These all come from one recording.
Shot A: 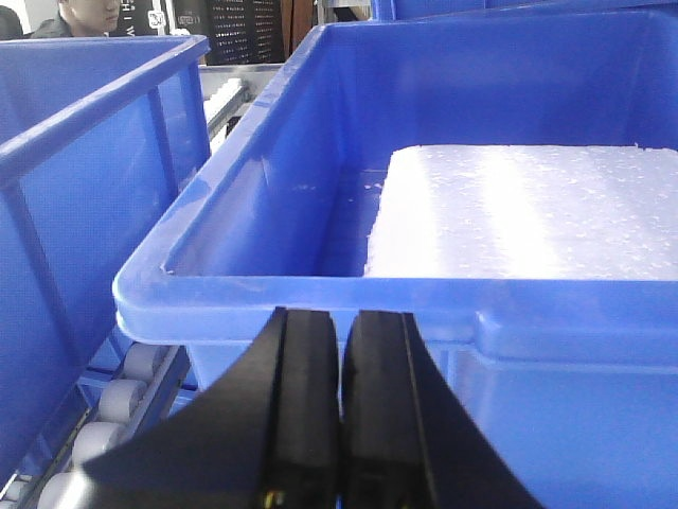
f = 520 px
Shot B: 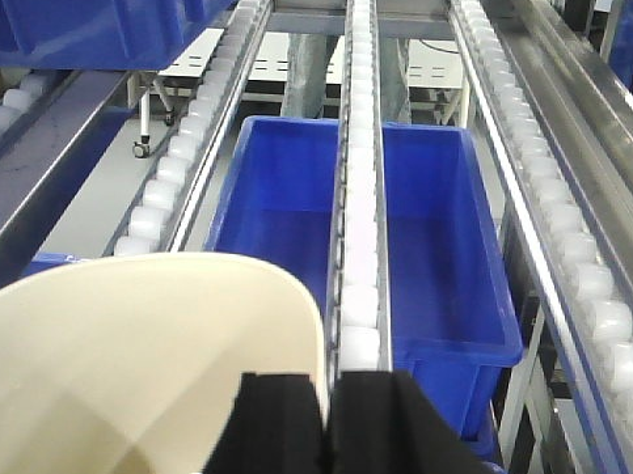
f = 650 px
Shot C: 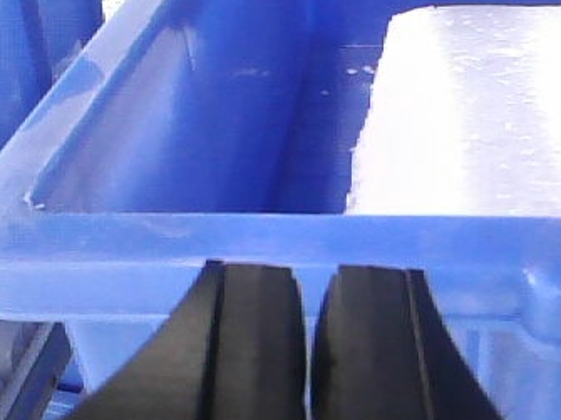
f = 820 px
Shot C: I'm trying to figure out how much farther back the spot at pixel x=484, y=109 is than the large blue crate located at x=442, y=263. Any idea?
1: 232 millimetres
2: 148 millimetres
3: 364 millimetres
1
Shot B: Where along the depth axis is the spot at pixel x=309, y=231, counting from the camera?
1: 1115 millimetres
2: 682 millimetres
1
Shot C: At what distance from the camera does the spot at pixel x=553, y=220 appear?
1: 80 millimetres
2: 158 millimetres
2
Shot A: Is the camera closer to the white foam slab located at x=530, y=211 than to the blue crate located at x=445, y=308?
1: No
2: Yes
1
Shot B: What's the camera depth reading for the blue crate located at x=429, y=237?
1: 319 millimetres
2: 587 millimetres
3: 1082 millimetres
3
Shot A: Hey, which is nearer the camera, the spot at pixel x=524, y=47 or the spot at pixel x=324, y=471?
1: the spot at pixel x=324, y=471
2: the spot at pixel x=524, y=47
1
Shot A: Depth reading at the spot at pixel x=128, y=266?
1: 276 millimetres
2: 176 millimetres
2
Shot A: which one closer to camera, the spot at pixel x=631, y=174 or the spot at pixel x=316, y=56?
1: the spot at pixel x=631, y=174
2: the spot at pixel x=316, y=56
1
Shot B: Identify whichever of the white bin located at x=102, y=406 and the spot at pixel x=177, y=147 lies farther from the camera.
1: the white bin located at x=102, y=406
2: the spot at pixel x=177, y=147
2
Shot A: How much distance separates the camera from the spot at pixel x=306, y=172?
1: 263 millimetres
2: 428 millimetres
2
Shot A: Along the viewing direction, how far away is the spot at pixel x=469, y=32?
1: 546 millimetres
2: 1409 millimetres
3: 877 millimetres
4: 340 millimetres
1
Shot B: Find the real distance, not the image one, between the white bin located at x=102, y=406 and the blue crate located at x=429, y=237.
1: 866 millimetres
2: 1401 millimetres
1
